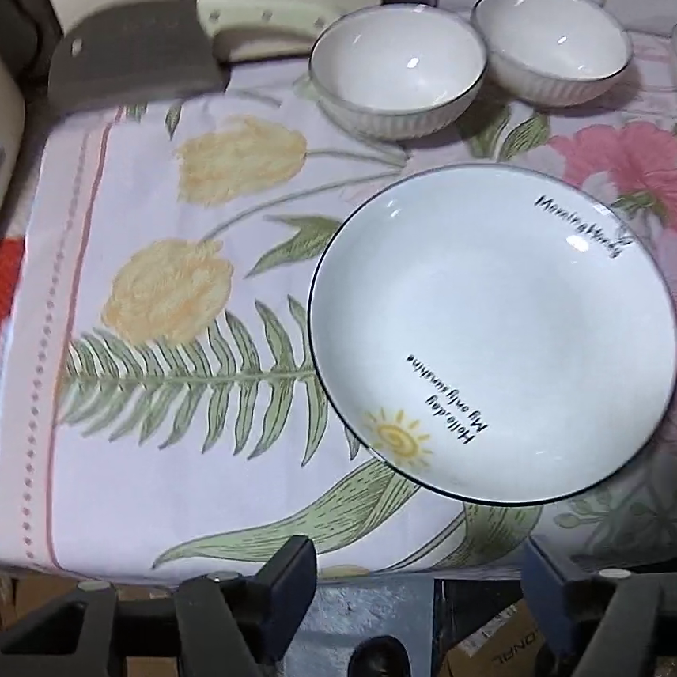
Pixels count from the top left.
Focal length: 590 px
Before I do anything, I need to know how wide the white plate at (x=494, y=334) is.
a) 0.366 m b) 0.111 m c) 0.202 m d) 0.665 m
c) 0.202 m

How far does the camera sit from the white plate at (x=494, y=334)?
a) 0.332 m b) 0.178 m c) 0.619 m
a) 0.332 m

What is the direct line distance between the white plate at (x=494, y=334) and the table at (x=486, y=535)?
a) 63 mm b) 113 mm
b) 113 mm

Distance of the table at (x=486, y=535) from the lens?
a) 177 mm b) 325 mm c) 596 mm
b) 325 mm

